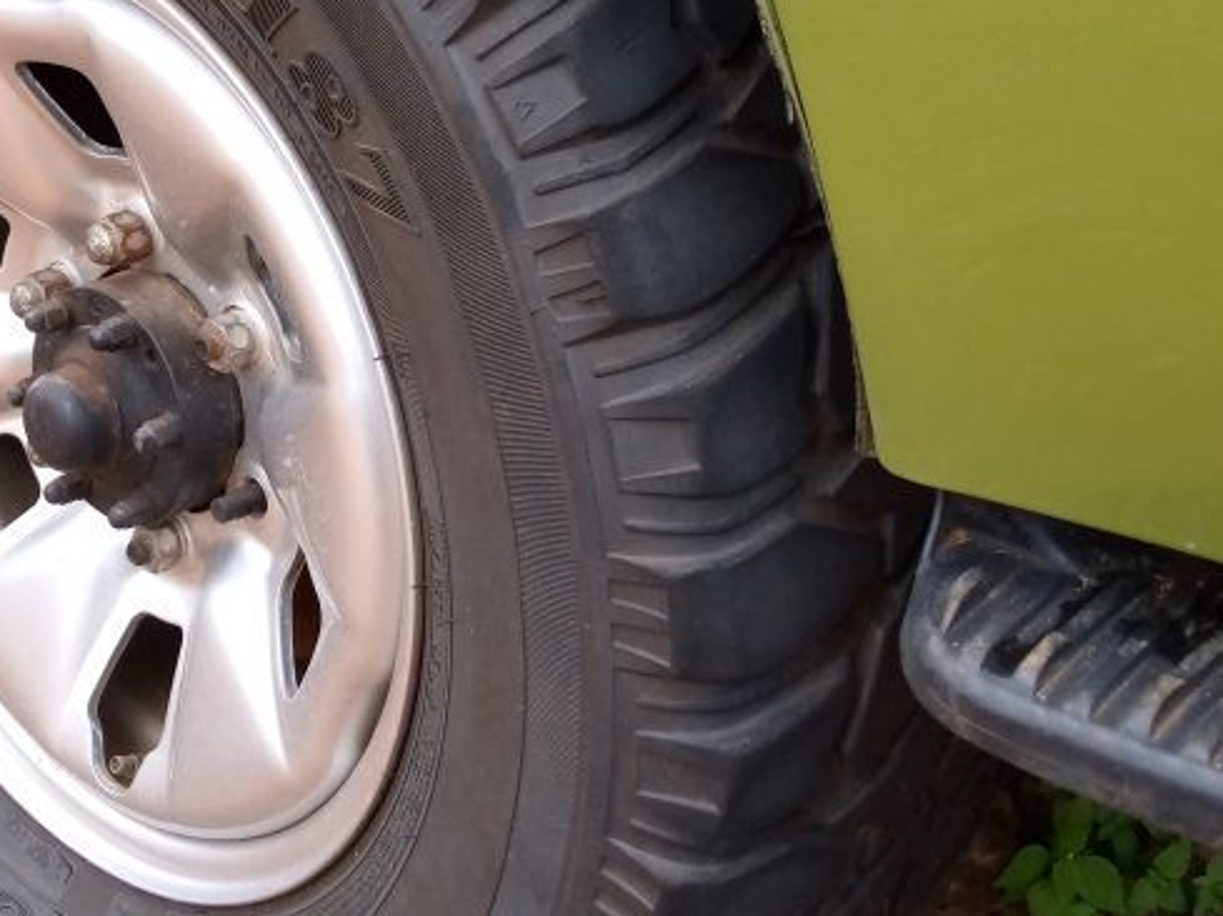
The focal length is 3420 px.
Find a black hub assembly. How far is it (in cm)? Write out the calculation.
Location: (131, 401)
Edge pixels: (61, 284), (186, 511)
Span in pixels = √((186 − 61)² + (511 − 284)²) = 259 px
Real span ≈ 10.6 cm
Distance = focal length × real span ÷ span in pixels = 3420 × 10.6 ÷ 259 = 140.0 cm
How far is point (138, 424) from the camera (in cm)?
138.7
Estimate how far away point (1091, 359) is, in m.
1.092
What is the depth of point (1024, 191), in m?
1.082
